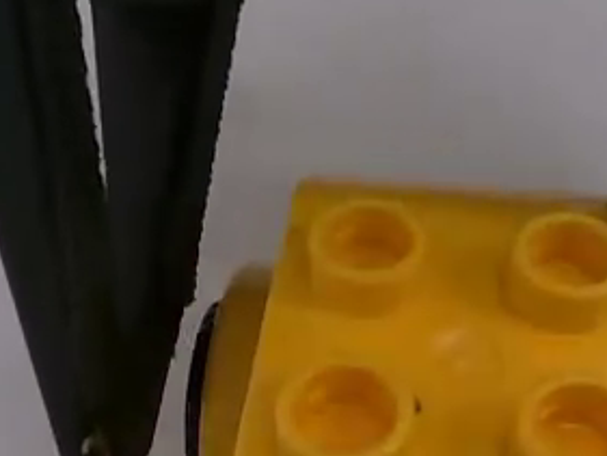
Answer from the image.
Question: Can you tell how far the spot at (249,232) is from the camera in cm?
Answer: 15.6 centimetres

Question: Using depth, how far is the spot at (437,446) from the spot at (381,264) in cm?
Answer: 1.8 centimetres

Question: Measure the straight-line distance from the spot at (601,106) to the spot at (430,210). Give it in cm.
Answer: 11.9 centimetres

